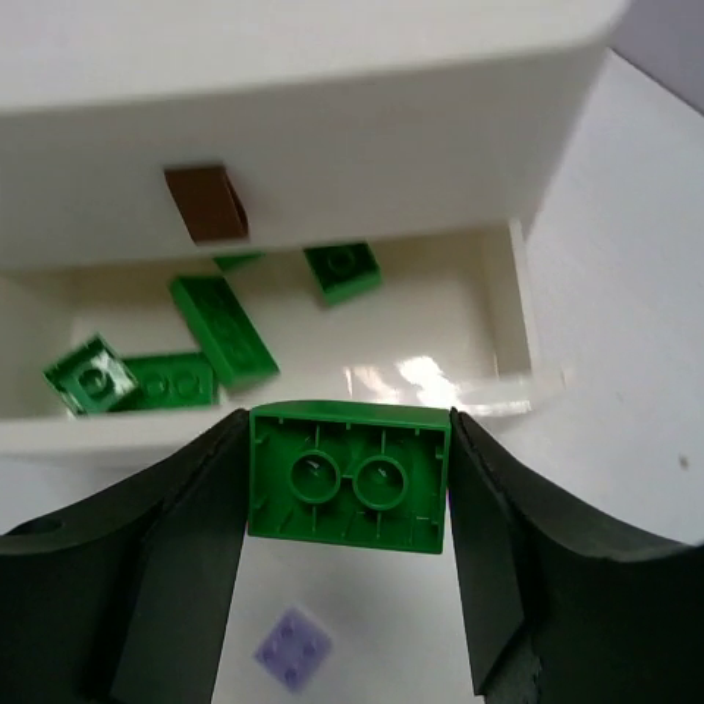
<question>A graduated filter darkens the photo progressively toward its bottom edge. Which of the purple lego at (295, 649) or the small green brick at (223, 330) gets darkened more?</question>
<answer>The purple lego.</answer>
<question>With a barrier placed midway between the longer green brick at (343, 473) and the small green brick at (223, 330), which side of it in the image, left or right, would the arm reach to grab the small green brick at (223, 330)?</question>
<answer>Left.</answer>
